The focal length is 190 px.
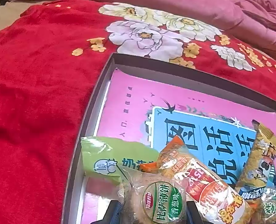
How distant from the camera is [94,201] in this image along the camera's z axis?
0.145m

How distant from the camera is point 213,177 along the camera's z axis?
0.134 m

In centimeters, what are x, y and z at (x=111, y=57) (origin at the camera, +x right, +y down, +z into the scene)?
(-3.4, -7.3, 24.1)

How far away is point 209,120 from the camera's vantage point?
0.236m

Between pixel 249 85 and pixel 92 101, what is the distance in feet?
0.939

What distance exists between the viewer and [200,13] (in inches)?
20.19

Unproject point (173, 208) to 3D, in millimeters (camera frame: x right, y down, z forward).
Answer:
(20, 53, 95)

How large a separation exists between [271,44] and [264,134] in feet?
2.027

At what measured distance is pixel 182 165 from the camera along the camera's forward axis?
5.45 inches

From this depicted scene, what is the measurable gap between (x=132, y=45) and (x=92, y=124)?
186 millimetres

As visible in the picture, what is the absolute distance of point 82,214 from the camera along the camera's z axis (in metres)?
0.136

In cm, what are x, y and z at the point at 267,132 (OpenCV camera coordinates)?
(13.4, 1.4, 16.4)

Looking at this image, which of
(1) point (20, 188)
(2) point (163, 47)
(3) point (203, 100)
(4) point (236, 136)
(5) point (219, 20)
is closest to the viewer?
(1) point (20, 188)

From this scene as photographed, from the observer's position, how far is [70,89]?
22.2cm

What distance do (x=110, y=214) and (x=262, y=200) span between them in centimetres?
14.9

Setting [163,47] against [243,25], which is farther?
[243,25]

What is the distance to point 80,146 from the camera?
15.5cm

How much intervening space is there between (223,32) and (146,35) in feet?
0.833

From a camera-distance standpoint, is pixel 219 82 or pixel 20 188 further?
pixel 219 82

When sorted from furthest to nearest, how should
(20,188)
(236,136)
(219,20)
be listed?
(219,20) → (236,136) → (20,188)

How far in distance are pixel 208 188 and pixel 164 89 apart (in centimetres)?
15.8

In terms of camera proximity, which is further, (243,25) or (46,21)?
(243,25)

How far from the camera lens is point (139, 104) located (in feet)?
0.754
